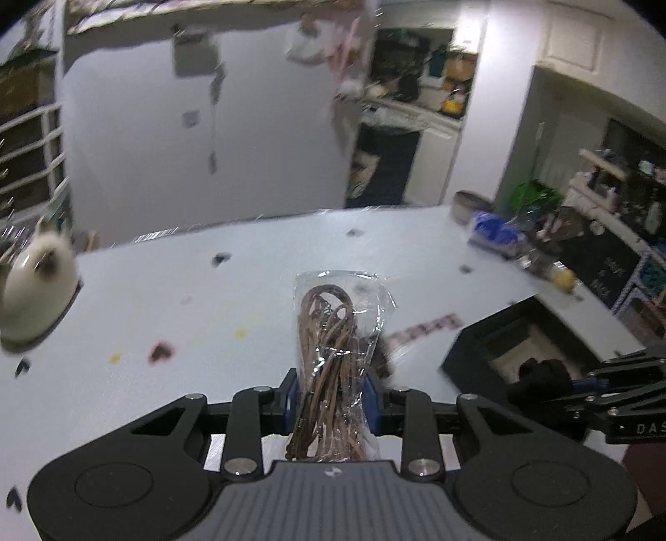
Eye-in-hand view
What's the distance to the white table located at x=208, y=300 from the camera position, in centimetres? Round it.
40
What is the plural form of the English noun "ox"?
Oxen
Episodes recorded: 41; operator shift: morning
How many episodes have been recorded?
41 episodes
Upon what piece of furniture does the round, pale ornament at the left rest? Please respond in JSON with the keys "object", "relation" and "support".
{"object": "round pale ornament", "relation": "on", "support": "table"}
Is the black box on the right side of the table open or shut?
Open
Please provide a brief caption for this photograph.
A gripper holding a bagged brown bundle above a table
